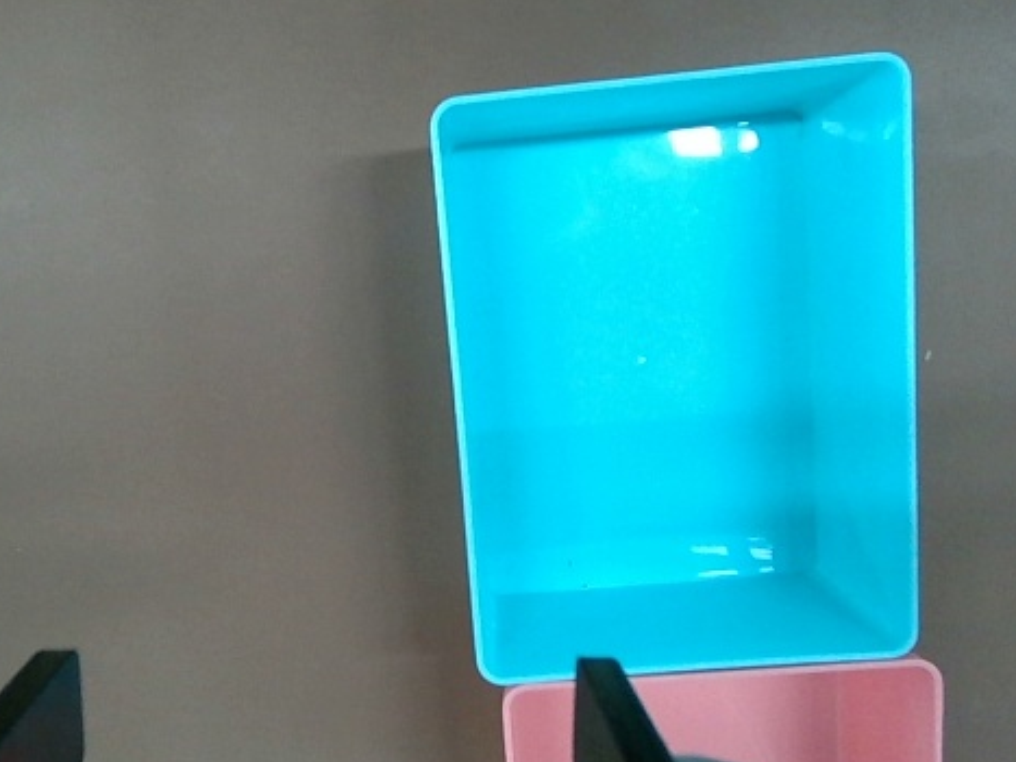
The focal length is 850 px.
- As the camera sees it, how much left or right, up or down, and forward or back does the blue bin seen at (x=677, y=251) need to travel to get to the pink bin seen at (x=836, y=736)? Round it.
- Right 12cm, down 32cm and forward 3cm.
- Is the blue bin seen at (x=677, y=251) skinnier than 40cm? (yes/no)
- Yes.
